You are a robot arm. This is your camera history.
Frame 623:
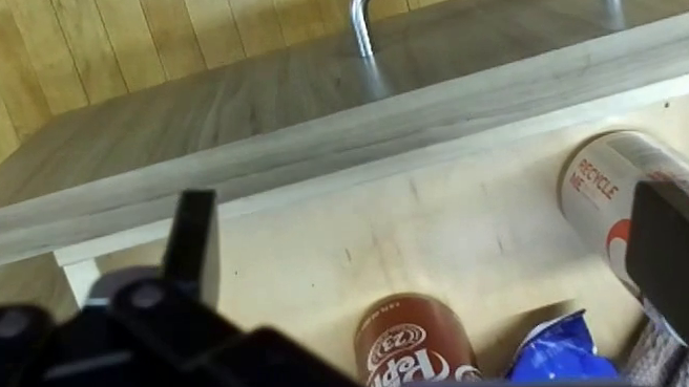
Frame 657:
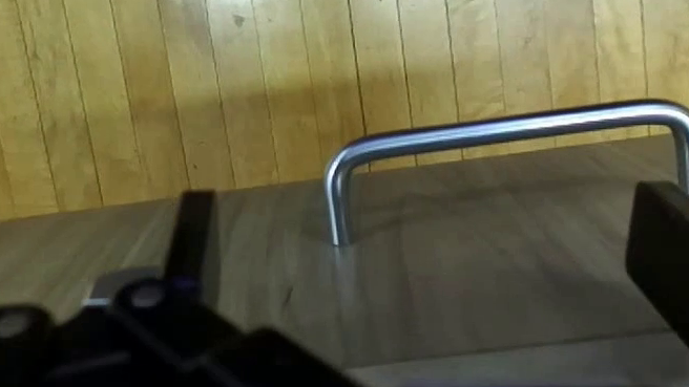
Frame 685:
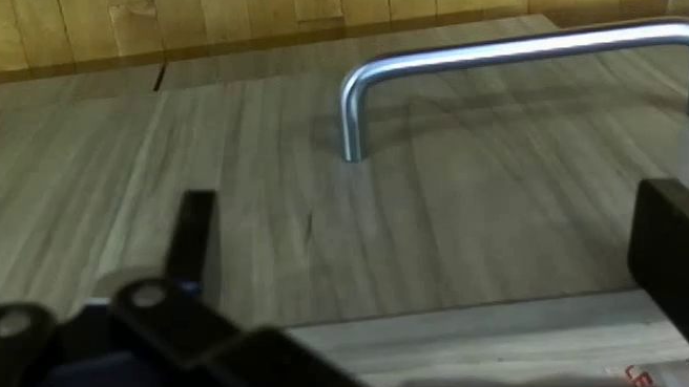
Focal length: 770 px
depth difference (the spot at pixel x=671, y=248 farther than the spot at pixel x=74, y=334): 4 centimetres
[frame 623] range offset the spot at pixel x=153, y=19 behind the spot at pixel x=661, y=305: 88 centimetres
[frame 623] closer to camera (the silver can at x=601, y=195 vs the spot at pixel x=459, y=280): the silver can at x=601, y=195
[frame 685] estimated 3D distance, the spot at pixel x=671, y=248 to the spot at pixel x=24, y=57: 95 centimetres
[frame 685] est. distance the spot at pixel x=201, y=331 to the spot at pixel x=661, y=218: 9 centimetres
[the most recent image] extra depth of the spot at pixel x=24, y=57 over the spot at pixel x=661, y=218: 80 centimetres
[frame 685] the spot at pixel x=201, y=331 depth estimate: 11 centimetres
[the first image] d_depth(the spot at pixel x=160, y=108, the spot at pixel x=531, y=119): 7 centimetres
